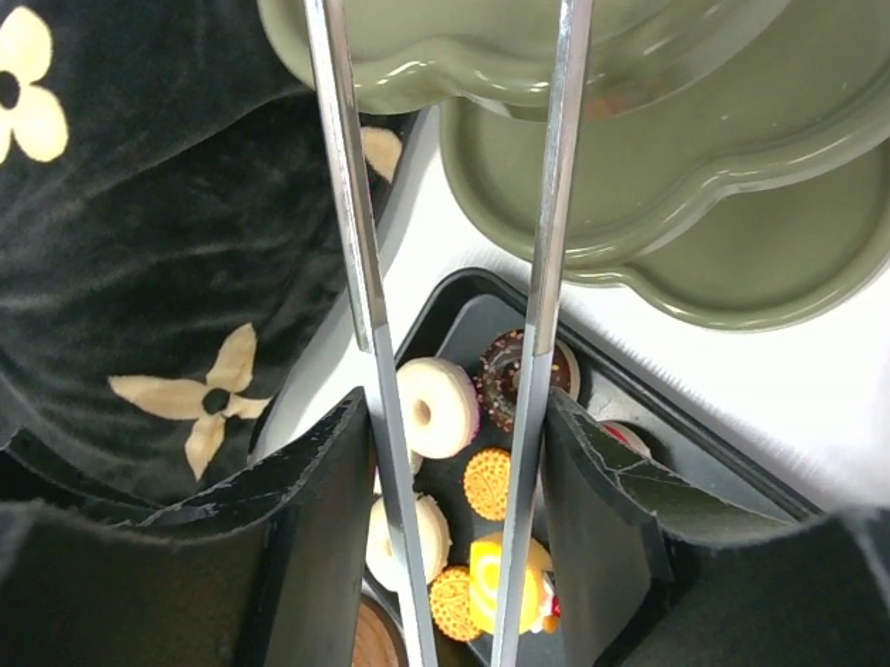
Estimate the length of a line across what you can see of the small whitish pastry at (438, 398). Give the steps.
Actual span ≈ 6.6 cm
Opposite edges: (432, 357), (447, 457)
Apparent span = √((447 - 432)² + (457 - 357)²) = 101 px
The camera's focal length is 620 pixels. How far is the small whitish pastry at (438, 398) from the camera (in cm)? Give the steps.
Distance from the camera = focal length × actual span / apparent span = 620 × 6.6 / 101 = 40.5 cm
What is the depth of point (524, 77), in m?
0.154
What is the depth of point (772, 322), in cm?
33.1
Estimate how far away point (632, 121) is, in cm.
24.4
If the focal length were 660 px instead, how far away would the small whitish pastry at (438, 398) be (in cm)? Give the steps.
Distance from the camera = focal length × actual span / apparent span = 660 × 6.6 / 101 = 43.1 cm
